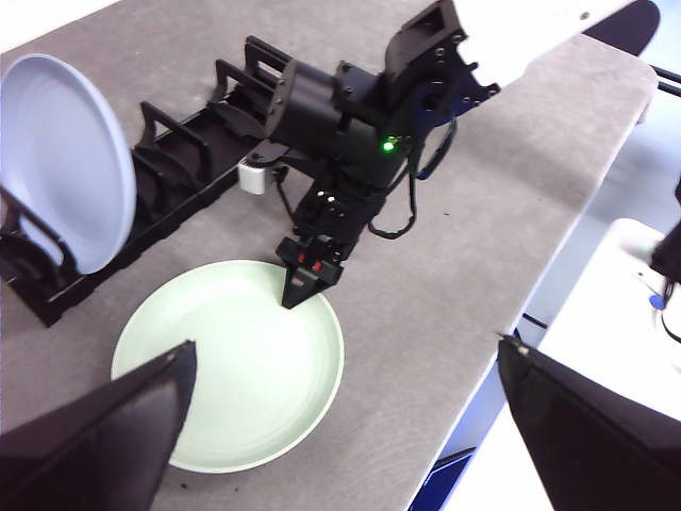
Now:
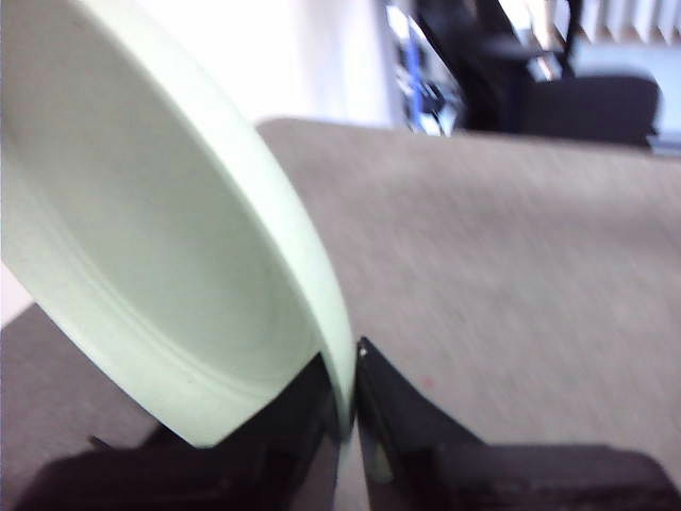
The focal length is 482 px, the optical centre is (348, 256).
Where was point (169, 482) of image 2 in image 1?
on the gripper
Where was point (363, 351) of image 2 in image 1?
on the gripper
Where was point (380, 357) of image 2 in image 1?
on the gripper
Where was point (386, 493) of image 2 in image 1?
on the gripper
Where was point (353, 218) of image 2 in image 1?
[357, 24]
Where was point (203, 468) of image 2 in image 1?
on the gripper
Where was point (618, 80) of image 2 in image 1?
out of view
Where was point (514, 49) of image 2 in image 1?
out of view
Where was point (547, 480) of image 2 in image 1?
on the gripper
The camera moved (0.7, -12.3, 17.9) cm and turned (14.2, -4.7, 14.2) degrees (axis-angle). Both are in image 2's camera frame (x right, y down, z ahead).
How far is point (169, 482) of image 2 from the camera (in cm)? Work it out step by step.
Same point in image 1: it moves with the camera, so can't triangulate
Depth ≈ 5.3 cm
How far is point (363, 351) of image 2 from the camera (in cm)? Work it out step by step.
Same point in image 1: it moves with the camera, so can't triangulate
Depth ≈ 11.9 cm
